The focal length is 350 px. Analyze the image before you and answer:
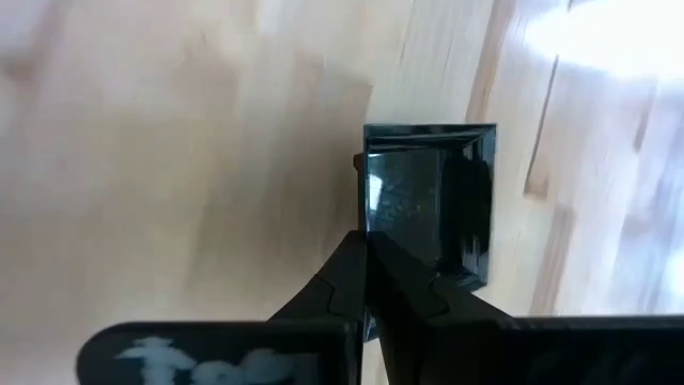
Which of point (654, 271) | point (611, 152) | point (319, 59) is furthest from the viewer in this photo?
point (654, 271)

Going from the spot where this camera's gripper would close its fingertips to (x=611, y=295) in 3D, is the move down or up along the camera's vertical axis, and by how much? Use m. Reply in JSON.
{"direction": "down", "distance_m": 0.042}

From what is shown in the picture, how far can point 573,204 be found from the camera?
176 mm

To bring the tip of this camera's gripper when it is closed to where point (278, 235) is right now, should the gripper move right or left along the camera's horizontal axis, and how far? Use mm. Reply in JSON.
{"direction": "left", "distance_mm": 31}

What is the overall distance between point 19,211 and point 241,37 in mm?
73

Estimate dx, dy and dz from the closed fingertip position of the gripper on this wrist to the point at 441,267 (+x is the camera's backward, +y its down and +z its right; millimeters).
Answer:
(-28, 12, 29)

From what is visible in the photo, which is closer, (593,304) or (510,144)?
(510,144)

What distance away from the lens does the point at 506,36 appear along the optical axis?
14.7 centimetres

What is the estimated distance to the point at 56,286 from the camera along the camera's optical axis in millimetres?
89

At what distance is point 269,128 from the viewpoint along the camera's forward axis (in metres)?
0.109

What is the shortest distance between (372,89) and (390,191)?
0.121 feet

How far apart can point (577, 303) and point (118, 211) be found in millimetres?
215

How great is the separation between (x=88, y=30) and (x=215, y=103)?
3.4 centimetres

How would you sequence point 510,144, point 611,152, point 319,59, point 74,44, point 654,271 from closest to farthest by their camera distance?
point 74,44 < point 319,59 < point 510,144 < point 611,152 < point 654,271

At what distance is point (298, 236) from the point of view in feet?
0.380

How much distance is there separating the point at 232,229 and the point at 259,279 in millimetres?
19

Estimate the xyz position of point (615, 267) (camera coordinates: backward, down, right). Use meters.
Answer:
(-0.196, 0.044, 0.156)

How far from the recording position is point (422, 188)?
0.133 m

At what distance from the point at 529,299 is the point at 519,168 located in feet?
0.213

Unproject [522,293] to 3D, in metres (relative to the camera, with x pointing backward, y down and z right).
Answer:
(-0.165, 0.049, 0.086)

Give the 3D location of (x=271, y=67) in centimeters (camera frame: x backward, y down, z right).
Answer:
(-10.7, -3.8, -2.1)

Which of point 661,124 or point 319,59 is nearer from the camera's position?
point 319,59

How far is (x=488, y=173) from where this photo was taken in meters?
0.132

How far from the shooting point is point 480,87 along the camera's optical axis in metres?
0.143

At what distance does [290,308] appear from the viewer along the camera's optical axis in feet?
0.203

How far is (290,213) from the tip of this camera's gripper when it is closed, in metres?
0.030

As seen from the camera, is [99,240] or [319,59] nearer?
[99,240]
